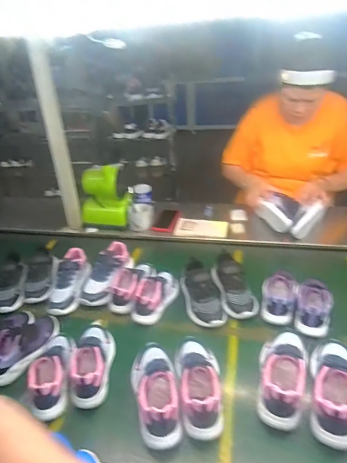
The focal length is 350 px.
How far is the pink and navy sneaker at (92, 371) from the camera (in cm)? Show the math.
Edge pixels: (98, 322), (80, 408)
True size across the view ≈ 20.8 cm
Apparent size = sqrt((98 - 80)^2 + (408 - 322)^2) = 88 px
Depth = focal length * true size / apparent size = 350 * 20.8 / 88 = 82.7 cm
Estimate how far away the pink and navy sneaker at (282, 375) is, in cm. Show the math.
Edge pixels: (285, 331), (278, 430)
True size across the view ≈ 21.1 cm
Apparent size = sqrt((285 - 278)^2 + (430 - 331)^2) = 99 px
Depth = focal length * true size / apparent size = 350 * 21.1 / 99 = 74.6 cm
